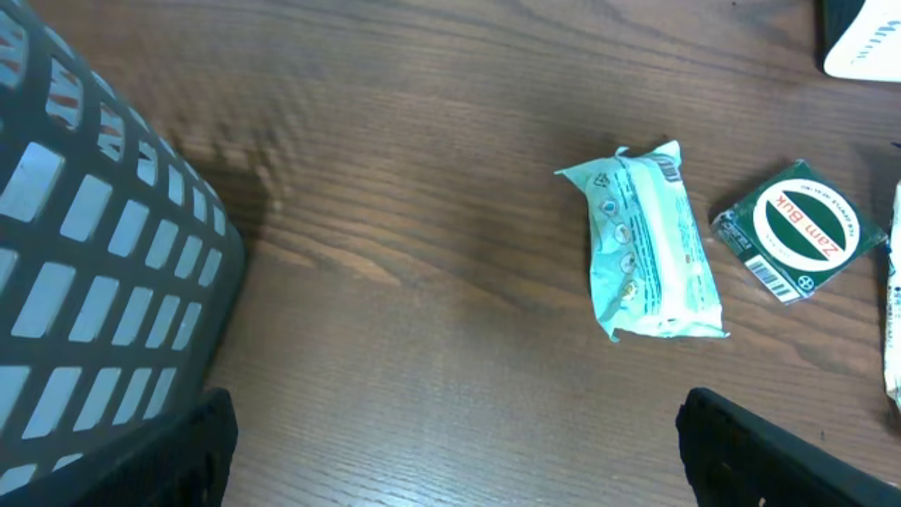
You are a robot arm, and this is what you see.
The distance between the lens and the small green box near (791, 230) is 260 mm.
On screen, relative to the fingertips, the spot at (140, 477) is lower.
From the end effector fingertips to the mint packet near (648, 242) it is 199 mm.
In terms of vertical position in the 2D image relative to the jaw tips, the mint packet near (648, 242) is further up.
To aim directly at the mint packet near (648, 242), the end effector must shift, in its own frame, down.
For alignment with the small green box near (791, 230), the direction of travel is right.
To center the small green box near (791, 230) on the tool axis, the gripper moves 194 mm right and 30 mm down.
